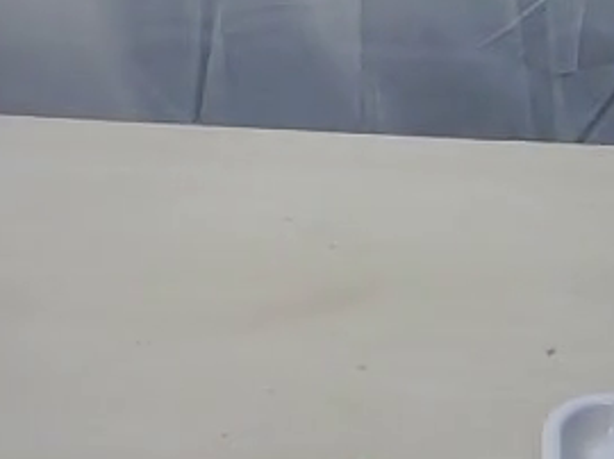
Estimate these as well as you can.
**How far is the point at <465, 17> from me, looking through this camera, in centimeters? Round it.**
80cm

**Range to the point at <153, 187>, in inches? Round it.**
25in

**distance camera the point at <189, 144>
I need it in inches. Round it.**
27in

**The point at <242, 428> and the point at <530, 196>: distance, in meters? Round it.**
0.26m

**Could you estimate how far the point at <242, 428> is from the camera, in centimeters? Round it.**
44cm

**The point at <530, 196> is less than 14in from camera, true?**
no

